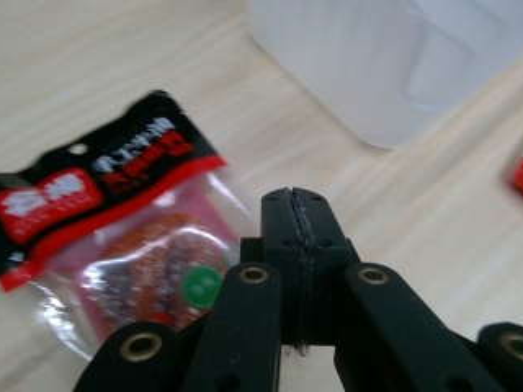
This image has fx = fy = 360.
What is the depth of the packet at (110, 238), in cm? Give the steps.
Actual size: about 11.6 cm
Edge pixels: (6, 290), (231, 178)
Apparent size = sqrt((231 - 6)^2 + (290 - 178)^2) = 251 px
Depth = focal length * actual size / apparent size = 360 * 11.6 / 251 = 16.6 cm
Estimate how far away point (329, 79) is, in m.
0.197
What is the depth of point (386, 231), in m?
0.183
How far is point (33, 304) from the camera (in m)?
0.160
